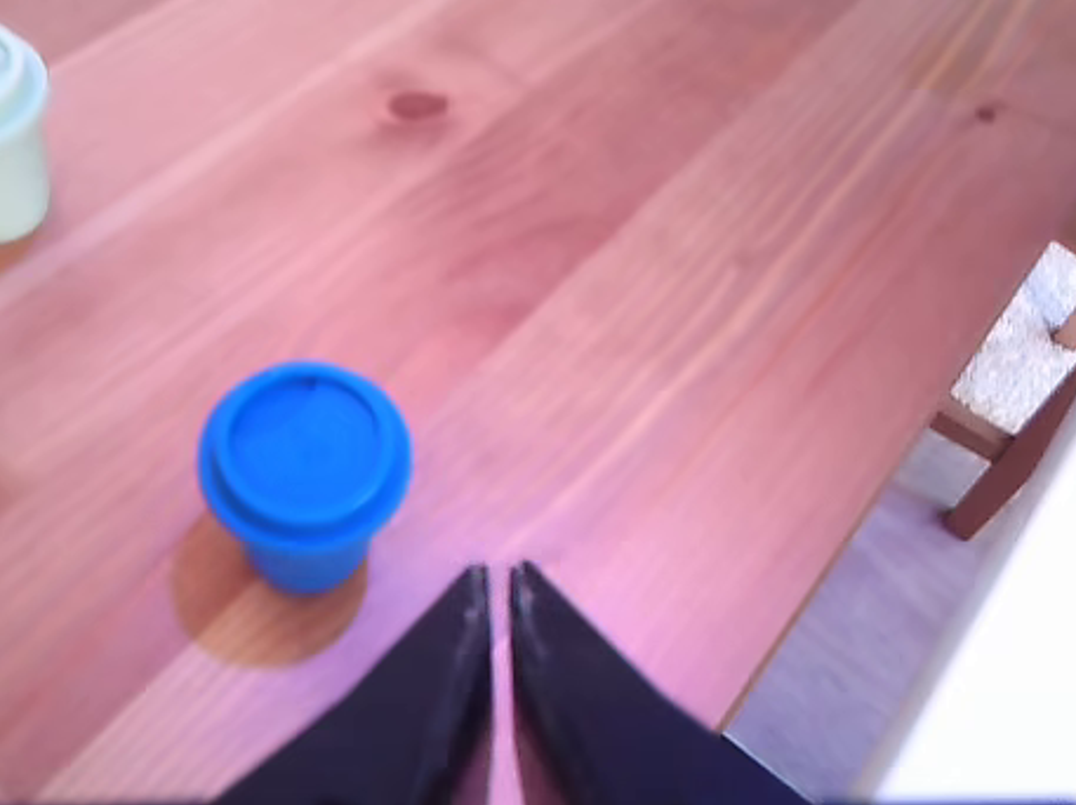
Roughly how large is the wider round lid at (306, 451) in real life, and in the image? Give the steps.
Real span ≈ 3.5 cm
Edge pixels: (203, 451), (408, 451)
Span in pixels = 408 − 203 = 205 px
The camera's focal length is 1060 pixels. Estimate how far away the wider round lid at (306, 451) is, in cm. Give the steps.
Depth = focal length × real span / span in pixels = 1060 × 3.5 / 205 = 18.1 cm
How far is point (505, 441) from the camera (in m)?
0.233
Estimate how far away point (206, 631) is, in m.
0.202
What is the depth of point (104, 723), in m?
0.191
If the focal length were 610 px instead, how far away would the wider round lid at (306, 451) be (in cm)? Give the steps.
Depth = focal length × real span / span in pixels = 610 × 3.5 / 205 = 10.4 cm
